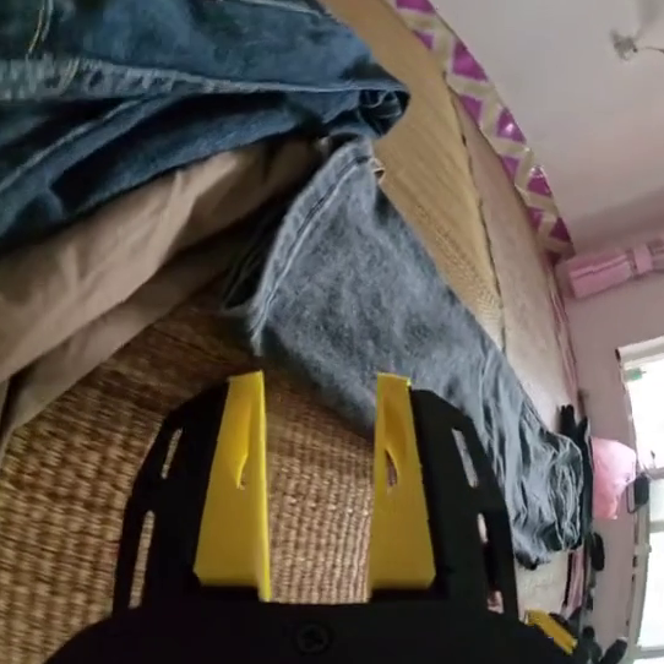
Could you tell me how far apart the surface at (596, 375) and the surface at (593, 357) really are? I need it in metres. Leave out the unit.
0.16
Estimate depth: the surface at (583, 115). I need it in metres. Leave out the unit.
1.77
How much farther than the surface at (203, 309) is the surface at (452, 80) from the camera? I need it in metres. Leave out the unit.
1.50
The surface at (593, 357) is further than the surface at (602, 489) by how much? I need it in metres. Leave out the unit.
0.96
